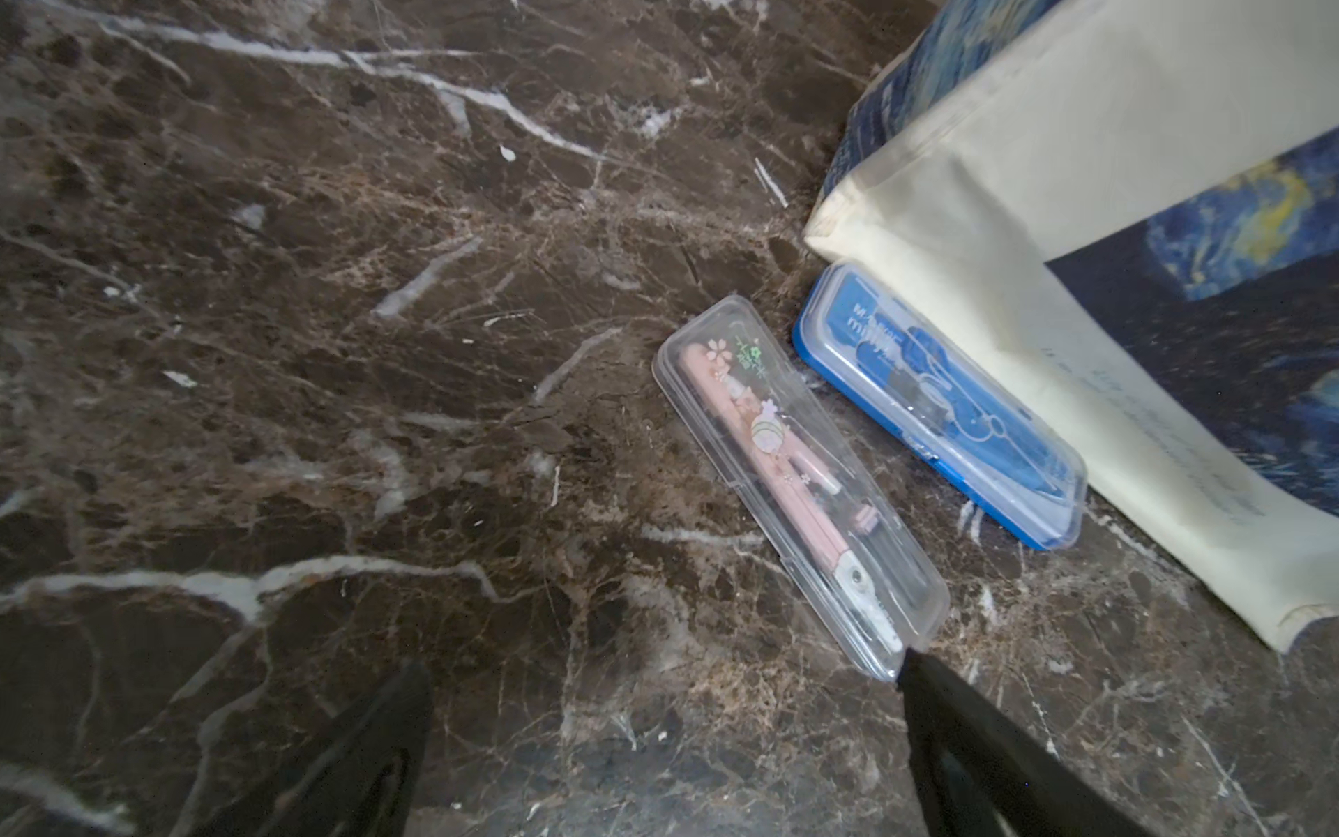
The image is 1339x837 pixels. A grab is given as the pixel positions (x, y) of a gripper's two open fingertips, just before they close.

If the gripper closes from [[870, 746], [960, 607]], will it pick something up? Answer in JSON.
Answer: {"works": false, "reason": "slips"}

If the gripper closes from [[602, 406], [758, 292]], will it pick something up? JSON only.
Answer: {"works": false, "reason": "off_balance"}

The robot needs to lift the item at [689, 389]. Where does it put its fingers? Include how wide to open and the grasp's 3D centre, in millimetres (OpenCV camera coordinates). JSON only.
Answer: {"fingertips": [[729, 580], [860, 431]], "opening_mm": 83, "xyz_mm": [52, 29, 178]}

